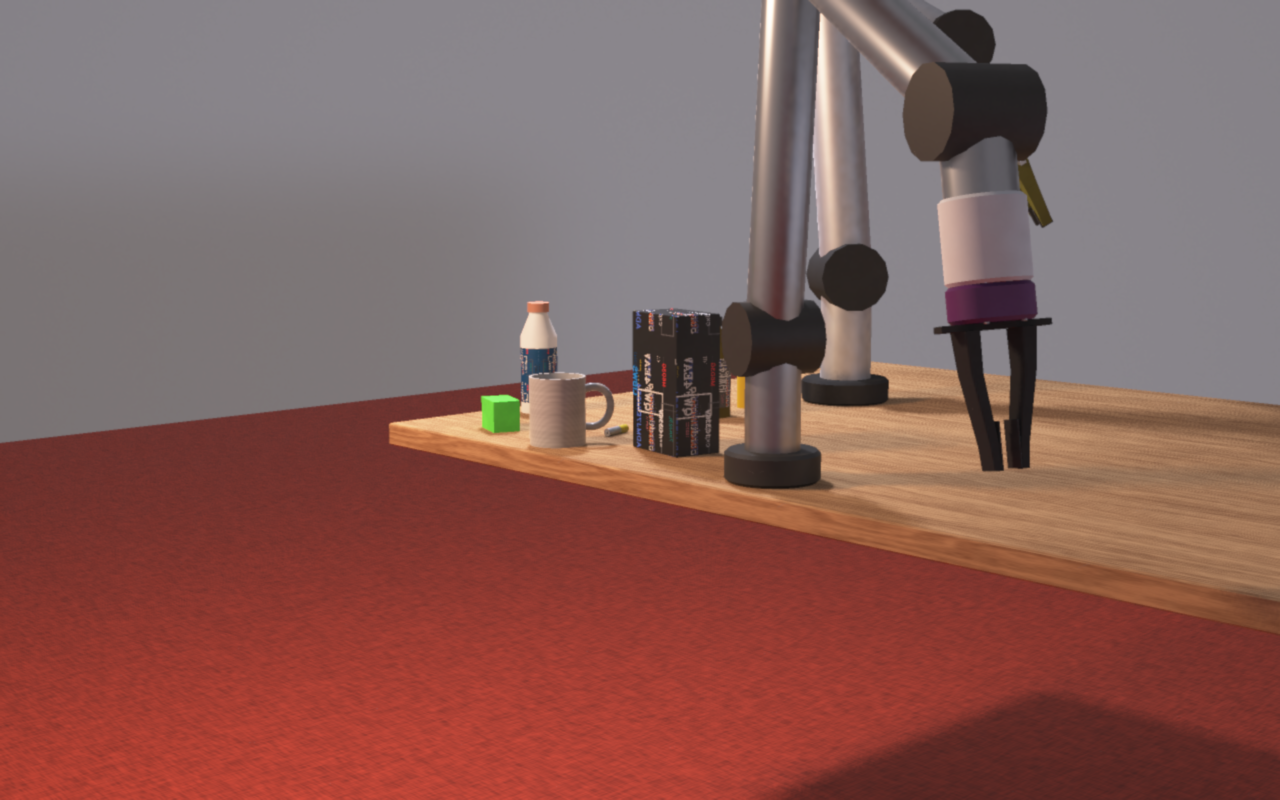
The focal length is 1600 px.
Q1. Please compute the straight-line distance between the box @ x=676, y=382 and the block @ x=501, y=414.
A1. Roughly 0.30m.

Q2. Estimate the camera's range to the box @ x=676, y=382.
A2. 1.88m or so.

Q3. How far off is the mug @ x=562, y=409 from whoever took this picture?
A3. About 1.96m.

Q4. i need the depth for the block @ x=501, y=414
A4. Around 2.08m.

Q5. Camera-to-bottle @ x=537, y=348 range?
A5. It's about 2.23m away.

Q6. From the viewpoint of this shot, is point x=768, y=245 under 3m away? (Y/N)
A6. Y

